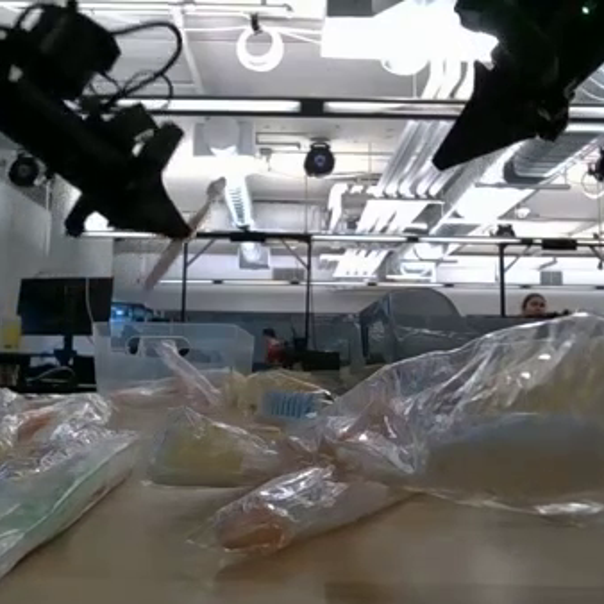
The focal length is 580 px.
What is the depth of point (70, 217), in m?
0.600
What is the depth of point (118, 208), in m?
0.580
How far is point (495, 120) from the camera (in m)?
0.426
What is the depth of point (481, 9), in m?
0.356
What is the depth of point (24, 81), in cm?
49.8
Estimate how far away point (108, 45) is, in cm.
54.9
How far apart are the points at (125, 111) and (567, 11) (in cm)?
38.4
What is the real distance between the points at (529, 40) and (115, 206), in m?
0.393
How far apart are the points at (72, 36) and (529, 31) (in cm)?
38.8
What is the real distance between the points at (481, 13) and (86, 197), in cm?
37.4
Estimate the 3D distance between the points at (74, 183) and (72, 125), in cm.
5.2
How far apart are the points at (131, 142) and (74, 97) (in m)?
0.070
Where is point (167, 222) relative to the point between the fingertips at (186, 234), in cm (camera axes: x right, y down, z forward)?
-1.5, -0.8, -2.9
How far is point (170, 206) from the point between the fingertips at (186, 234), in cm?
3.7
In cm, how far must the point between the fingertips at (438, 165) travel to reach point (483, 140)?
4.1
